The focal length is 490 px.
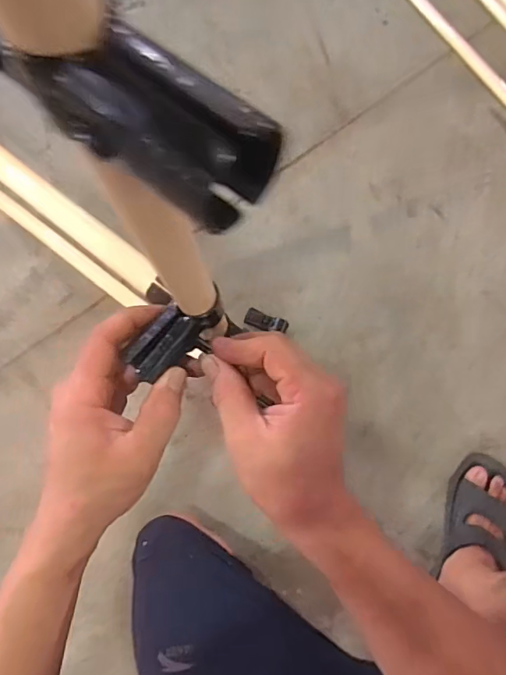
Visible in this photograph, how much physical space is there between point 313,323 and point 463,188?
1.424ft

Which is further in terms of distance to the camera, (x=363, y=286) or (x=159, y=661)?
(x=363, y=286)

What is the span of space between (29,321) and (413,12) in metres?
1.15

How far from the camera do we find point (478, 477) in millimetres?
793

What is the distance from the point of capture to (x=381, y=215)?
3.231 ft

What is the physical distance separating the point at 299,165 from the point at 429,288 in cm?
37.9

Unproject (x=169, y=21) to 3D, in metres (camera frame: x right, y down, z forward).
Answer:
(-0.210, -0.797, 1.204)

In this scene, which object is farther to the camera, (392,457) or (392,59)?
(392,59)

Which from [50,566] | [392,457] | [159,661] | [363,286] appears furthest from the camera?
[363,286]

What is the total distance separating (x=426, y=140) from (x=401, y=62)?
236 millimetres

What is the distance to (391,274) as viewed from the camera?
0.95 metres

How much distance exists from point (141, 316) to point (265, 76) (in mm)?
1053

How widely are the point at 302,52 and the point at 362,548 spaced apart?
3.960 feet

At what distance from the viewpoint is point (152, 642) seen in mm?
606

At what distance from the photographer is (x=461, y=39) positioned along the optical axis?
110.5 cm

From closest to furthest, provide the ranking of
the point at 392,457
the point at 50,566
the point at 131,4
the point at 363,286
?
the point at 50,566 → the point at 392,457 → the point at 363,286 → the point at 131,4

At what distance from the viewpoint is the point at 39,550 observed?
317 mm

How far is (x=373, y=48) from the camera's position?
1148mm

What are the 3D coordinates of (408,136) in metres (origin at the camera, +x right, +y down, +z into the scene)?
(0.350, -0.452, 1.067)

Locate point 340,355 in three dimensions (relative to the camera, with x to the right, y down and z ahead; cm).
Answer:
(16.4, 3.3, 90.6)

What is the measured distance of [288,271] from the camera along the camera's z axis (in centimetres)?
96.2

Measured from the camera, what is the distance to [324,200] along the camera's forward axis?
3.301 feet

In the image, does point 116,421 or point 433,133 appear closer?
point 116,421
